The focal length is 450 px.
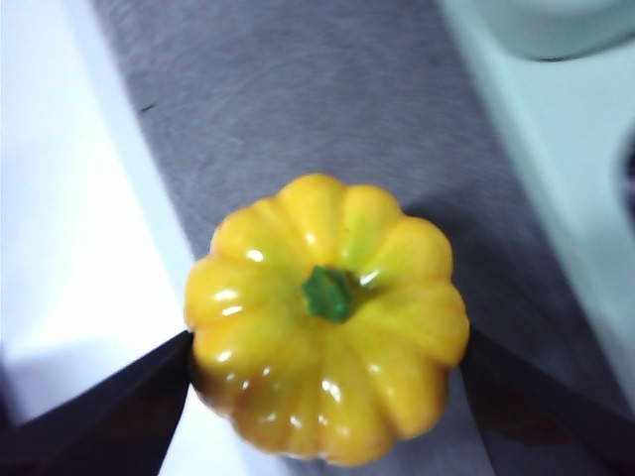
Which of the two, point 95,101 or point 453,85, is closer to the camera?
point 453,85

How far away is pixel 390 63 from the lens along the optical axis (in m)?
0.21

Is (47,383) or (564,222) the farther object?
(47,383)

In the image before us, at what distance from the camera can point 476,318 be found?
0.644ft

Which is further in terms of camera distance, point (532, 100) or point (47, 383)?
point (47, 383)

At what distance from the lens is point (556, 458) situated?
7.8cm

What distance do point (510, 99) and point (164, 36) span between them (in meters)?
0.18

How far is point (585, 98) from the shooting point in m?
0.14

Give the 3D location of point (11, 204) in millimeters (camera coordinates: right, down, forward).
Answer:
(-172, -17, 246)

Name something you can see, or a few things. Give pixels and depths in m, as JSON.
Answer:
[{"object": "pumpkin", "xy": [327, 315], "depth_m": 0.099}]

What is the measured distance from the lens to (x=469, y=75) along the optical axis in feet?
0.66

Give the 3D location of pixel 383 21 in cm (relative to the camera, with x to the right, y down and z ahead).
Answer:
(2.7, -10.0, 20.9)

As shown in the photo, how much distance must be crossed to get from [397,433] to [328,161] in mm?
140

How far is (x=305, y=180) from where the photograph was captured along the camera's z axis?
11.9 centimetres

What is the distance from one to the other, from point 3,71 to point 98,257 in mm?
123

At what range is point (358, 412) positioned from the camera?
0.09 meters

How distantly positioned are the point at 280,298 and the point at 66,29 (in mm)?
230

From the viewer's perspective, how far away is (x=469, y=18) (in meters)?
0.15
